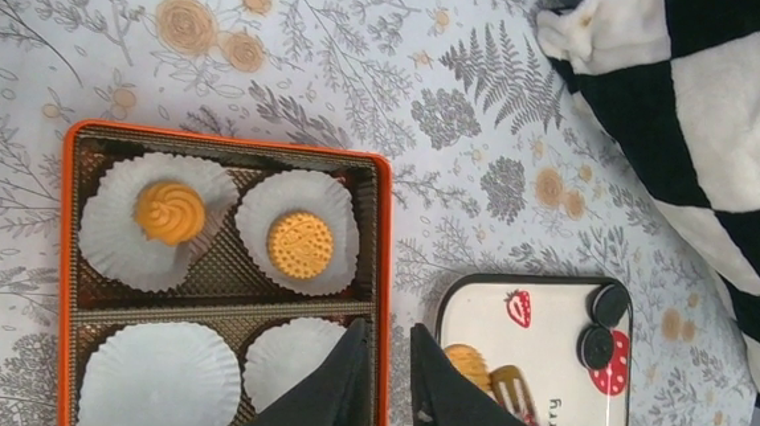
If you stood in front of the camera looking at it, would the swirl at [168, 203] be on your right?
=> yes
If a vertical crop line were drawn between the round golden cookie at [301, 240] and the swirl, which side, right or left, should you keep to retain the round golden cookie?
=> right
